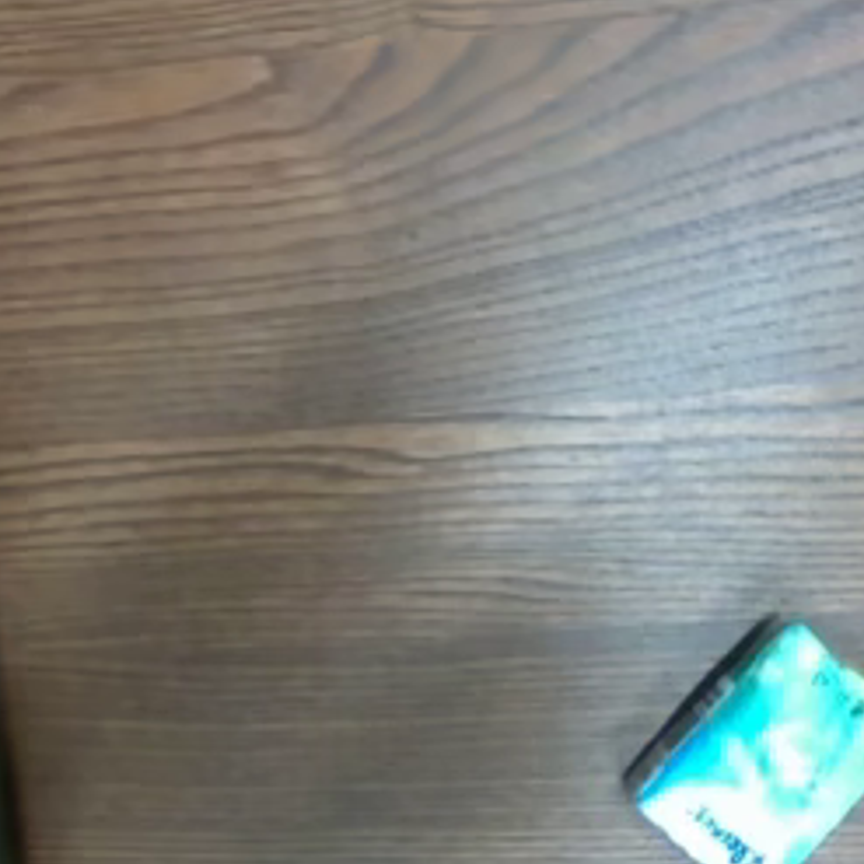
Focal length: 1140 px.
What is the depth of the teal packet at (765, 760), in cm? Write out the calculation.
Real size ≈ 7.3 cm
Edges: (686, 852), (846, 667)
Size in the image = √((846 − 686)² + (852 − 667)²) = 245 px
Depth = focal length × real size / size in the image = 1140 × 7.3 / 245 = 34.0 cm
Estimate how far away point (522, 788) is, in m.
0.373
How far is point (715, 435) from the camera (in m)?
0.358
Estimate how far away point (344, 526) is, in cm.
37.3
